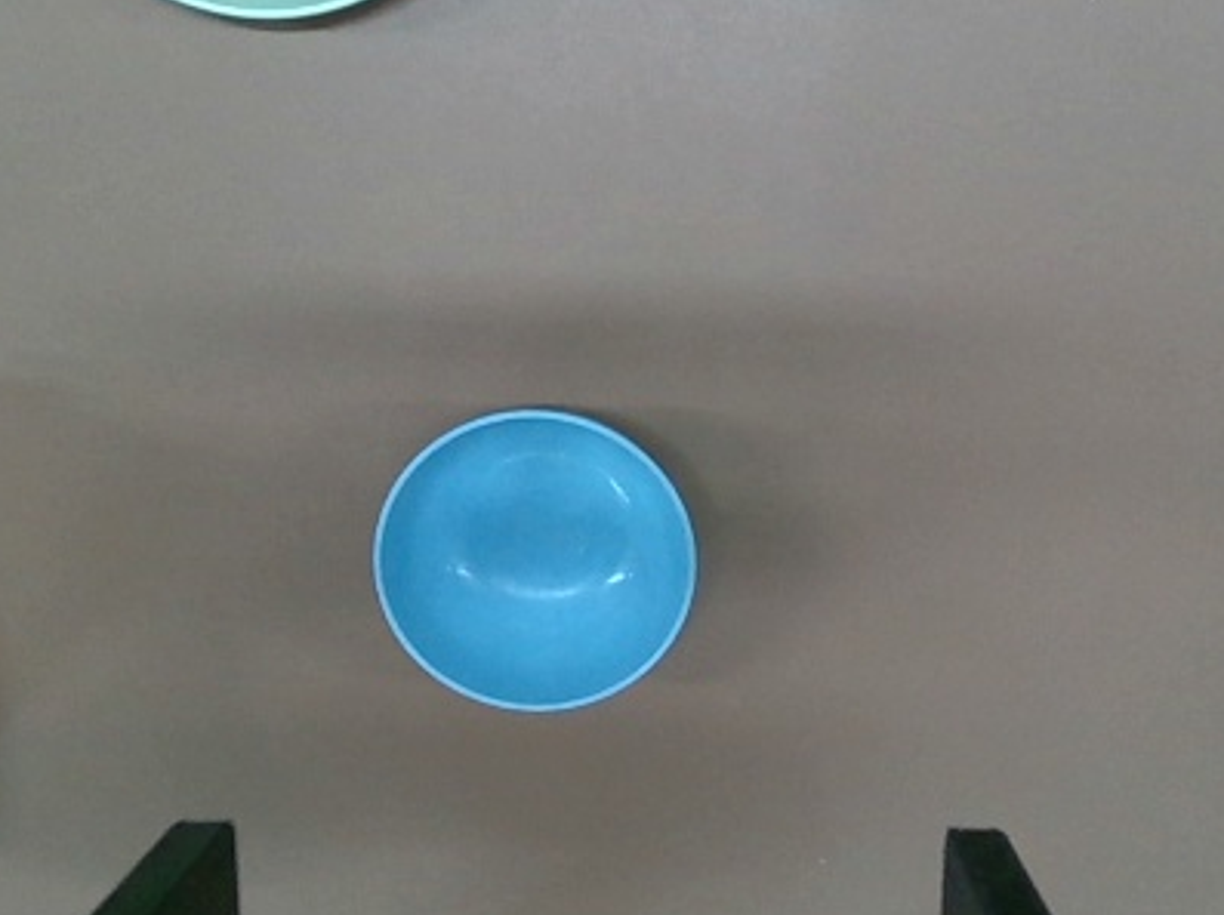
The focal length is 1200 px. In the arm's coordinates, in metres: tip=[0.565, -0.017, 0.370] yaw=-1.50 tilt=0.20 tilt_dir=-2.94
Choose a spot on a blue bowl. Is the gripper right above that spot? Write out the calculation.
Blue bowl: at (534, 549)
Going straight down, the gripper lands at: (624, 307)
Offset right in the picture: about -0.044 m
Offset up in the picture: about -0.108 m
Picture right, in the arm's axes = (cos(yaw), sin(yaw)) = (cos(-1.50), sin(-1.50)) = (0.071, -0.997)
Picture up, in the arm's axes = (-sin(yaw), cos(yaw)) = (0.997, 0.071)
Move = offset right * picture right + offset up * picture up = -0.044 * (0.071, -0.997) + (-0.108) * (0.997, 0.071) = (-0.111, 0.036) m
Target = tip + move = (0.565, -0.017) + (-0.111, 0.036) = (0.454, 0.019) m
Distance to move = sqrt((-0.111)^2 + 0.036^2) = 0.117 m
Lined up (within 0.02 m)? 0.117 >= 0.02, so no
